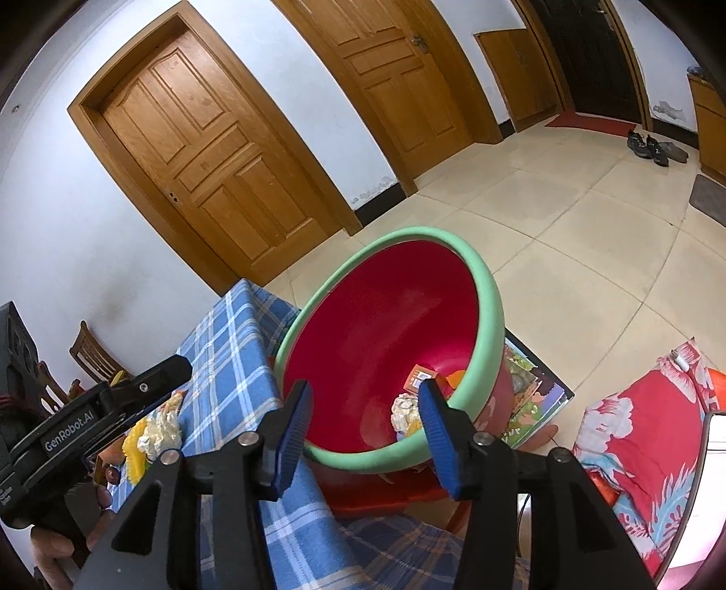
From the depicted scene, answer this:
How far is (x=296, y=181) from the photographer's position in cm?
161.1

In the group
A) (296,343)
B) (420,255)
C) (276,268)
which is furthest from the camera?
(276,268)

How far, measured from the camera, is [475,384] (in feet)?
0.55

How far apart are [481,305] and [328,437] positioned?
0.677ft

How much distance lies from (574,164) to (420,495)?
1.72m

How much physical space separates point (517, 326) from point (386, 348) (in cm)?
53.8

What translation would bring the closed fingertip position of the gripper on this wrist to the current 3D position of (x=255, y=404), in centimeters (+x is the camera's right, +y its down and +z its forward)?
(-9.7, 4.2, 9.7)

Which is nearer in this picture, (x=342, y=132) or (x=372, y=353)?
(x=372, y=353)

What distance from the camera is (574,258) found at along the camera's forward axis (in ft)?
2.47

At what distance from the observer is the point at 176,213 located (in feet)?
4.58

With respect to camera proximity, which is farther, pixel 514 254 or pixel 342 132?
pixel 342 132

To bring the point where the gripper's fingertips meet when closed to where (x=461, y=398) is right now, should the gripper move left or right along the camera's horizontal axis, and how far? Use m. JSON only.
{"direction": "right", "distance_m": 0.062}

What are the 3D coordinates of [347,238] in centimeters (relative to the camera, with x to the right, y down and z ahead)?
(-10.5, -48.8, 172.5)

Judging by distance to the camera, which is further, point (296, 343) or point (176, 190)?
point (176, 190)

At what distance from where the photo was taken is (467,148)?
1.81 metres

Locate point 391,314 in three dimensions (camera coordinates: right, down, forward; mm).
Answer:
(38, -2, 385)

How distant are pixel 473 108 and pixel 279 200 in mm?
1592

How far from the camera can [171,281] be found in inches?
56.38

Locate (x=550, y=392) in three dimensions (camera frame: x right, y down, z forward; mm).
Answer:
(279, 115, 337)

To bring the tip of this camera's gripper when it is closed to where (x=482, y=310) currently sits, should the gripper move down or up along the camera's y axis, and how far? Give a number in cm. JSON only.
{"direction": "up", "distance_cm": 4.0}

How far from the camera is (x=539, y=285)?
30.85 inches

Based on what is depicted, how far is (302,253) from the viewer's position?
1.88m

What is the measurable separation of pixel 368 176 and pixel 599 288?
1.38m

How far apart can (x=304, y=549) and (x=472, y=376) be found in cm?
15.3

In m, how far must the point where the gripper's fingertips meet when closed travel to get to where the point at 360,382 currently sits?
0.29

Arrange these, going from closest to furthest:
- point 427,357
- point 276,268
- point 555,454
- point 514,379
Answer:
point 555,454, point 514,379, point 427,357, point 276,268

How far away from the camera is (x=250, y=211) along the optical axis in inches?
63.79
